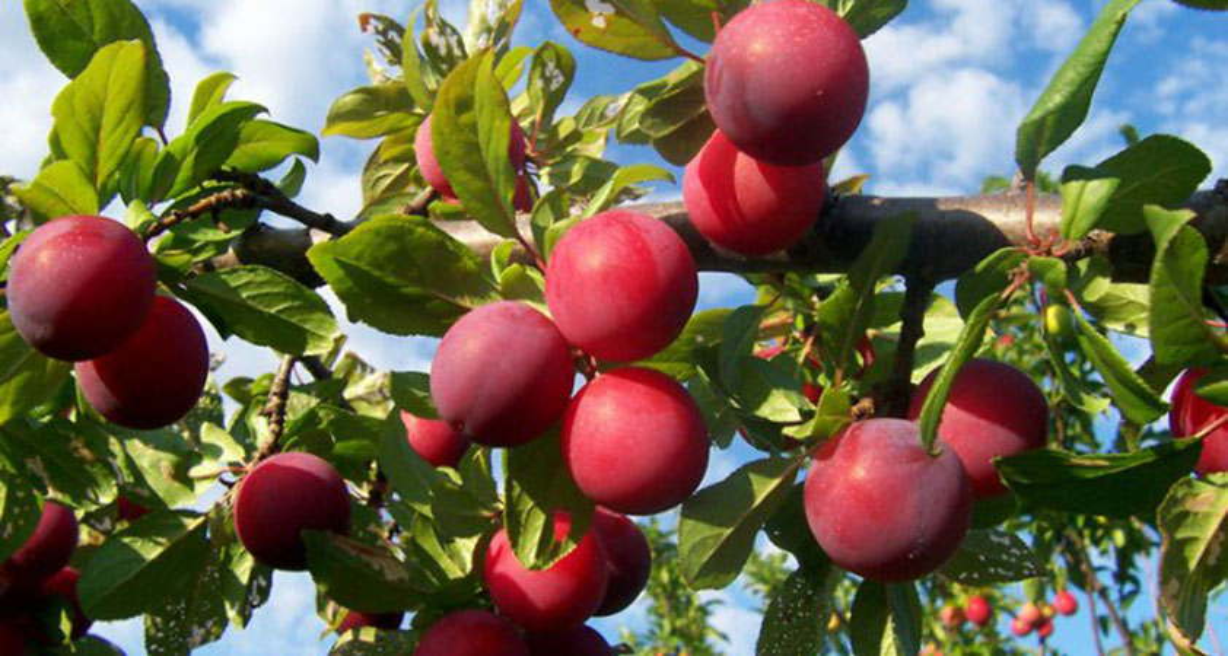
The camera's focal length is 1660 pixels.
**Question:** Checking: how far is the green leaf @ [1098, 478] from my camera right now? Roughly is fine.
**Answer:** 387 mm

